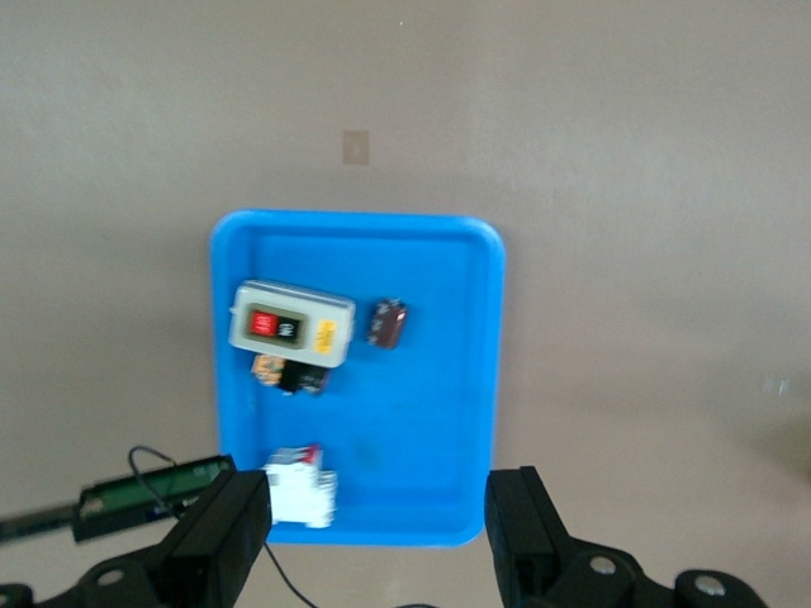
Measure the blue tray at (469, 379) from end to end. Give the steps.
Actual size ≈ 32.9 cm
Opposite edges: (347, 543), (359, 213)
Size in pixels = √((359 − 347)² + (543 − 213)²) = 330 px
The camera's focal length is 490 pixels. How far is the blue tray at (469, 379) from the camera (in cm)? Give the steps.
Depth = focal length × actual size / size in pixels = 490 × 32.9 / 330 = 48.9 cm
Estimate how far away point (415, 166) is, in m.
0.447
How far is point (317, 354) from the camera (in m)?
0.432
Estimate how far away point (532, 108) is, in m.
0.436
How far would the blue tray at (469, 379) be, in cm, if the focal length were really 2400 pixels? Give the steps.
Depth = focal length × actual size / size in pixels = 2400 × 32.9 / 330 = 239.3 cm
